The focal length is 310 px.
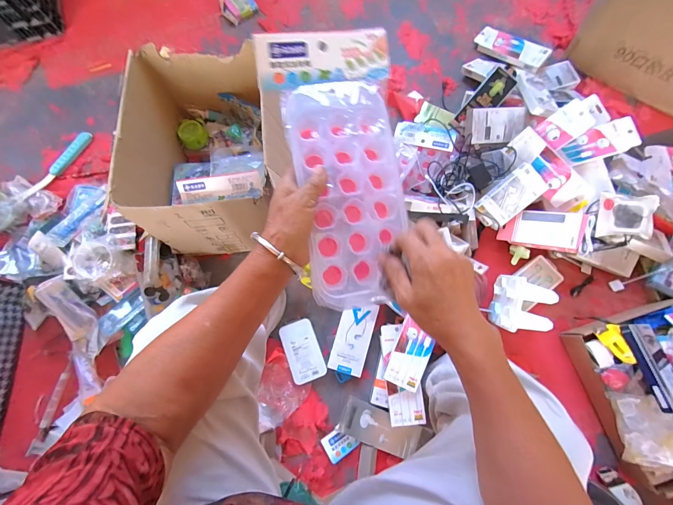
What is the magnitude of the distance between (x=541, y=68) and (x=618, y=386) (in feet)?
2.858

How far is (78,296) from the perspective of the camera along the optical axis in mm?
719

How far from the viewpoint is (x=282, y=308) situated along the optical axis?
760mm

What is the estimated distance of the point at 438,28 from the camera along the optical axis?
977 mm

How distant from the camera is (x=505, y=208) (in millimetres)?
746

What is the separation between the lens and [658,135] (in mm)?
927

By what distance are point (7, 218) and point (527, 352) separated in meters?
1.335

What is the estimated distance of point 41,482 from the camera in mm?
182

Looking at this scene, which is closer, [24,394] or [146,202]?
[146,202]

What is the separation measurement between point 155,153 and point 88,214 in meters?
0.250

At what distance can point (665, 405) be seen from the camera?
1.899ft

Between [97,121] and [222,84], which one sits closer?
[222,84]

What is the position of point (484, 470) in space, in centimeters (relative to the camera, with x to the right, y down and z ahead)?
(13.2, 19.5, 27.7)

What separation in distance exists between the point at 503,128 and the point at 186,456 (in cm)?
89.6

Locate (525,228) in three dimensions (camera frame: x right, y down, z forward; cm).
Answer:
(45.6, -5.9, 75.2)

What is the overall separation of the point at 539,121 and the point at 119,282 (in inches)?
42.98

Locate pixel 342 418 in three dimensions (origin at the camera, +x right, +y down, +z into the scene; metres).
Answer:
(0.014, 0.367, 0.684)

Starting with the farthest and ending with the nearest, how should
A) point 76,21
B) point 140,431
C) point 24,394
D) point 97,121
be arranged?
1. point 76,21
2. point 97,121
3. point 24,394
4. point 140,431

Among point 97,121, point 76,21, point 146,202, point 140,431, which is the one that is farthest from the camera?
point 76,21

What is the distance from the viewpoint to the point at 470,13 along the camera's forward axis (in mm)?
999

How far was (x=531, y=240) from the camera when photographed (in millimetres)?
742

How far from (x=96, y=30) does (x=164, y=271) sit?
0.895m

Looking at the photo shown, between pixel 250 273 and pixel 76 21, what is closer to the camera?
pixel 250 273
